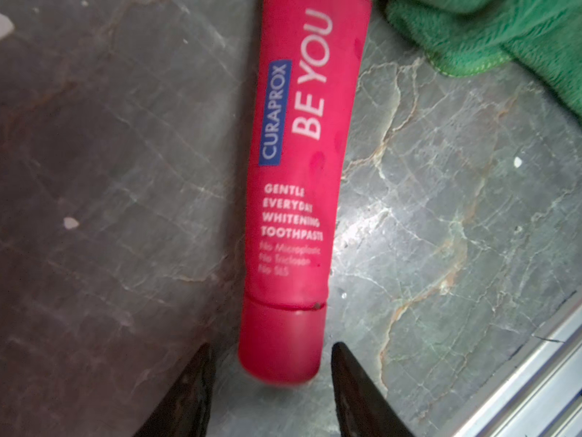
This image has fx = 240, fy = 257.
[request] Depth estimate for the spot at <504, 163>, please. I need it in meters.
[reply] 0.13
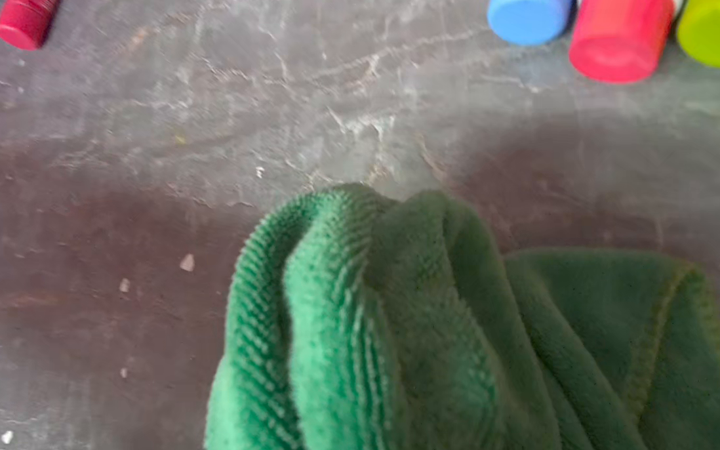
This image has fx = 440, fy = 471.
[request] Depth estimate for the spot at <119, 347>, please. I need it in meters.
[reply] 0.25
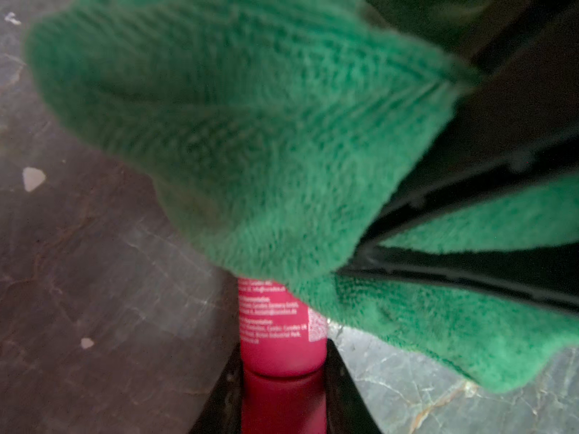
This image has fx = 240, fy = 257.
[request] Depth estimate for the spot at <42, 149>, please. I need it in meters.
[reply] 0.09
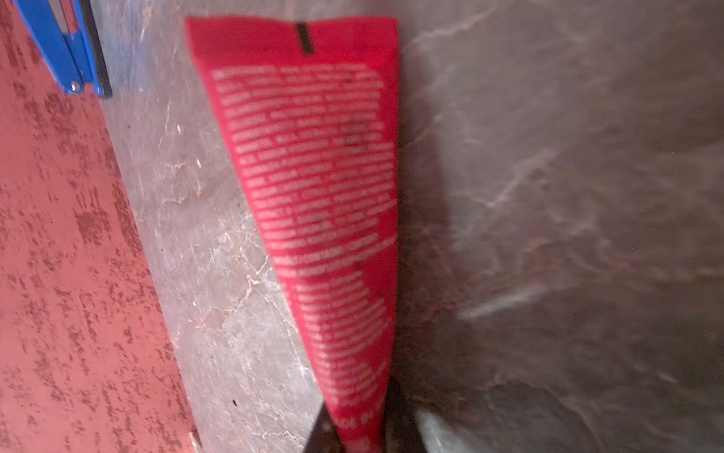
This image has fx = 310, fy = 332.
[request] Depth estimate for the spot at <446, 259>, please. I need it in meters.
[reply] 0.08
